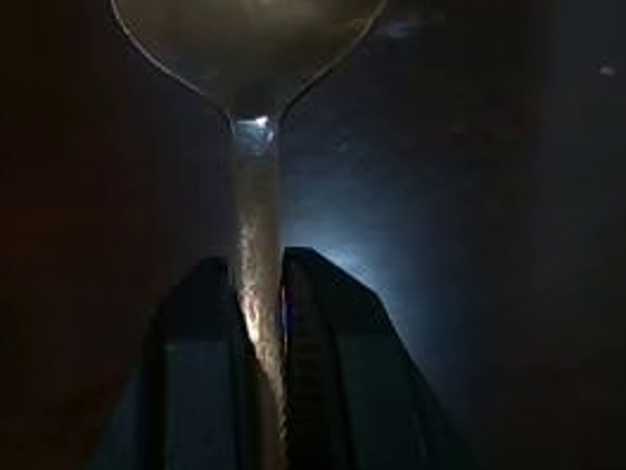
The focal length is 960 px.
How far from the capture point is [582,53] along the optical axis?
0.451 meters

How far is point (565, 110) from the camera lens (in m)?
0.412

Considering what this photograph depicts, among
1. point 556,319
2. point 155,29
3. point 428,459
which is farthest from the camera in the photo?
point 556,319

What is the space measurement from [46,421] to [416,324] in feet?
0.385

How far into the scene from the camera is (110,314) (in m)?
0.317

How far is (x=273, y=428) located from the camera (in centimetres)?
9.4

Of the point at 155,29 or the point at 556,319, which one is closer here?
the point at 155,29

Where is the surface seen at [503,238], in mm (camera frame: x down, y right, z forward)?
(0, 63, 346)

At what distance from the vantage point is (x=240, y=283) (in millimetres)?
104

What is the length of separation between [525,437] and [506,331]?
41 millimetres

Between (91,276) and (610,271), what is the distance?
0.562ft

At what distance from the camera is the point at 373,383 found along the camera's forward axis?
3.35 inches

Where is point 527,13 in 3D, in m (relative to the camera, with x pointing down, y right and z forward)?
(-0.109, 0.102, 0.485)

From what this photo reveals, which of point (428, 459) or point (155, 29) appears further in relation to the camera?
point (155, 29)

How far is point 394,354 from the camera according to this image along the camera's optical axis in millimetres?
88

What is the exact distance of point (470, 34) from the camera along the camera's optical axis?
0.470 m

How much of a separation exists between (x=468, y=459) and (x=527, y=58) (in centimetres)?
38.8

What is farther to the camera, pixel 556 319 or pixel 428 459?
pixel 556 319

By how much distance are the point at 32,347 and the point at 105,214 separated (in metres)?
0.074

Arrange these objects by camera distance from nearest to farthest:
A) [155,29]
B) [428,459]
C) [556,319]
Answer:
1. [428,459]
2. [155,29]
3. [556,319]

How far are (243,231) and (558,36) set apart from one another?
1.236 feet

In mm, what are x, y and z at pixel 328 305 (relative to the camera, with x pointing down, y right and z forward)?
(7, 1, 95)

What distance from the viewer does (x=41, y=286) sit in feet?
1.079
